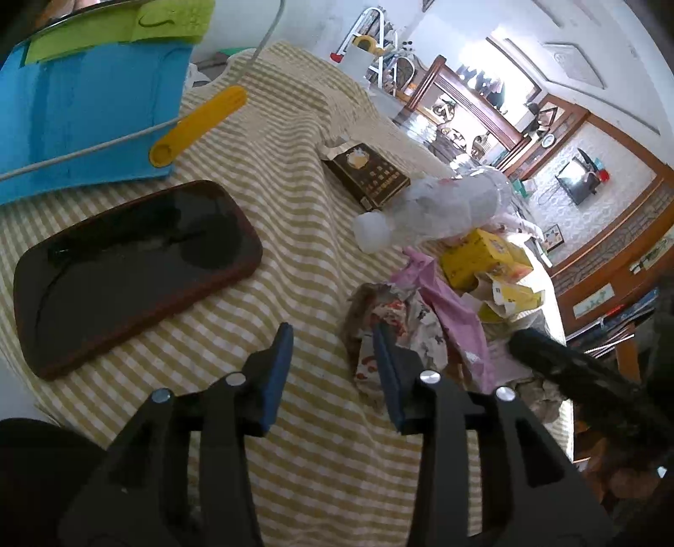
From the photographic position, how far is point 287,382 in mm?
131

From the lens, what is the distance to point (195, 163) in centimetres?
18.1

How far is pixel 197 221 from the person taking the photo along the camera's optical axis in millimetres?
147

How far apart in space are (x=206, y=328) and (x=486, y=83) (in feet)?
19.11

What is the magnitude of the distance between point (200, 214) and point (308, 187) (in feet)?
0.31

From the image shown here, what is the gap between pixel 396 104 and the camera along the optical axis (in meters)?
0.61

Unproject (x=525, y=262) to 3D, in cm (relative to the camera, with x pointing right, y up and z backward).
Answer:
(23.5, 0.2, -25.9)

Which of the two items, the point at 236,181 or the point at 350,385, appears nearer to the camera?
the point at 350,385

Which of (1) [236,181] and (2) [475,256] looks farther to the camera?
(2) [475,256]

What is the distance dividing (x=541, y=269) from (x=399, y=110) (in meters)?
0.55

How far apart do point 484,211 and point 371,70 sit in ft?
3.58

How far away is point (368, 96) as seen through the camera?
39.3 centimetres

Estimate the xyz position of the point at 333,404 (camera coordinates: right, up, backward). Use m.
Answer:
(-0.001, -0.080, -0.132)

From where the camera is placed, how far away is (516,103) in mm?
3545

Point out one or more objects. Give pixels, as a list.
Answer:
- crumpled wrapper [396, 324]

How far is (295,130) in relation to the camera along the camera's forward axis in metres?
0.25

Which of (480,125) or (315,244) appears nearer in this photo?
(315,244)

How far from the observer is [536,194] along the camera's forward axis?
2920mm
